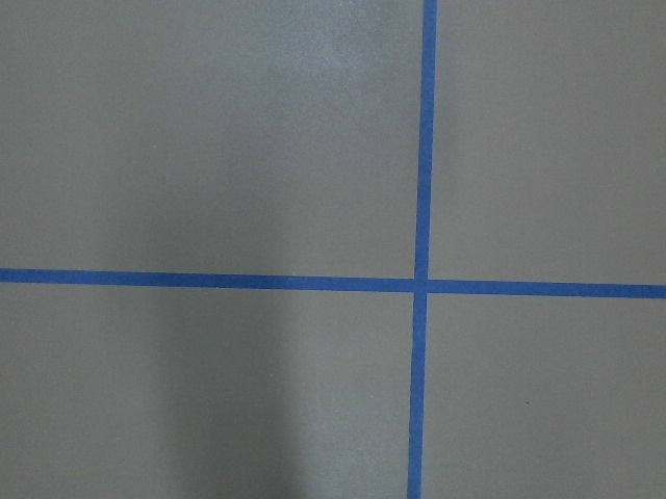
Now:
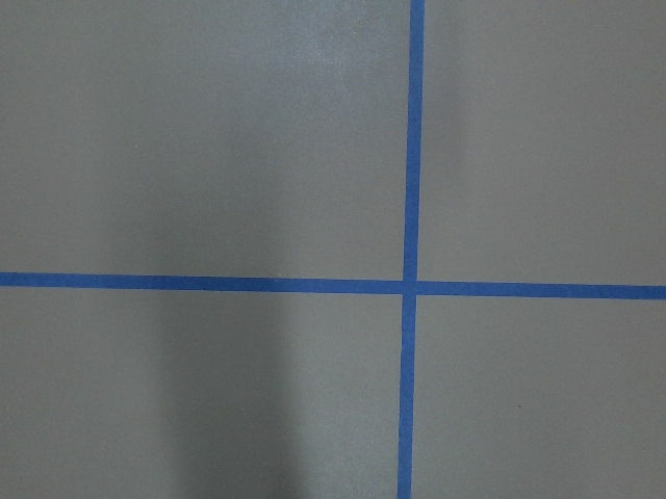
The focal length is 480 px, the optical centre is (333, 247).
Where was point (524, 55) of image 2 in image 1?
[532, 62]
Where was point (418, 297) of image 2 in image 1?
[429, 296]
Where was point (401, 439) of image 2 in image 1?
[411, 435]
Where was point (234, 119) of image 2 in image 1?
[251, 119]
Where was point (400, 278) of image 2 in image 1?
[410, 276]
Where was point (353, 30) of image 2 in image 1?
[367, 36]
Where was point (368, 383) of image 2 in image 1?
[379, 379]
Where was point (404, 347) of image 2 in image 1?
[414, 344]
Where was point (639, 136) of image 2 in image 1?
[643, 141]
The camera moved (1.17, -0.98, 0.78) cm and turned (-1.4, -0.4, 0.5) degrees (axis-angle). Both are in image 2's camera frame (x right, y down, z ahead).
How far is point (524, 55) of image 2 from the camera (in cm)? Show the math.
In image 1: (532, 62)
Lens distortion: small
With the camera's turn undone = (532, 62) rotated by (1.4, 0.4, -0.5) degrees = (536, 46)
Disparity in x = 536 − 524 = 12 px
Pixels from centre = 536 − 333 = 203 px
Depth = (focal length × move right − pixels from centre × move ahead) / disparity = (480 × 1.17 − 203 × 0.78) / 12 = (561.6 − 158.34) / 12 = 403.26 / 12 = 33.6 cm
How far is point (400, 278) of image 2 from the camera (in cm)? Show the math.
In image 1: (410, 276)
Lens distortion: small
With the camera's turn undone = (410, 276) rotated by (1.4, 0.4, -0.5) degrees = (414, 264)
Disparity in x = 414 − 400 = 14 px
Pixels from centre = 414 − 333 = 81 px
Depth = (focal length × move right − pixels from centre × move ahead) / disparity = (480 × 1.17 − 81 × 0.78) / 14 = (561.6 − 63.18) / 14 = 498.42 / 14 = 35.6 cm
